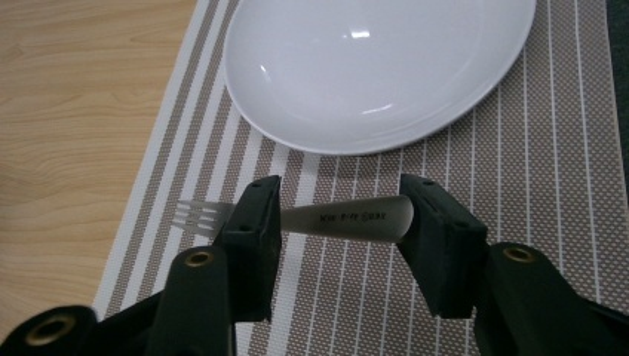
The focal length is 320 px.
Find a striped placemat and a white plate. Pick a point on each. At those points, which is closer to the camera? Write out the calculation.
Striped placemat: at (522, 159), depth ≈ 16.9 cm
White plate: at (356, 73), depth ≈ 21.6 cm
Compare the depths: 16.9 < 21.6
Closer: striped placemat
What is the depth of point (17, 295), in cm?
25.2
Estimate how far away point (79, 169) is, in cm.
27.8
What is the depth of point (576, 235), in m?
0.151
